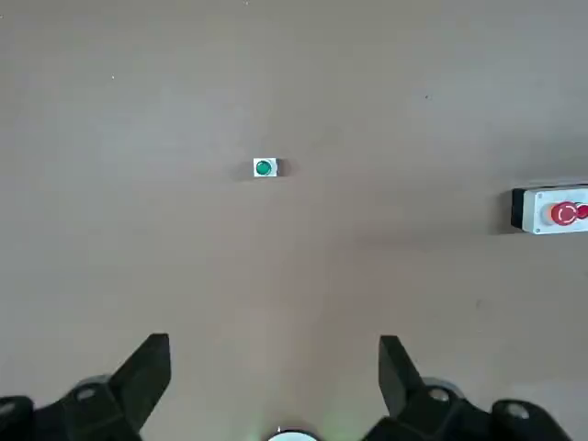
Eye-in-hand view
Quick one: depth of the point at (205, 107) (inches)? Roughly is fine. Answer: The camera is 24 inches from the point at (205, 107).
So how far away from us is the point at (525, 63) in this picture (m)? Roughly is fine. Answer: Somewhere near 0.59 meters.
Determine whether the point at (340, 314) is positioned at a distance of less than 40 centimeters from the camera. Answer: no
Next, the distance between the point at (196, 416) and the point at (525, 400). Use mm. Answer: approx 664 millimeters
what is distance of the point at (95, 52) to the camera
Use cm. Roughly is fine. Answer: It's about 59 centimeters away.
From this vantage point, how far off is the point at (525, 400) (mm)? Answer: Estimated at 709 millimeters.
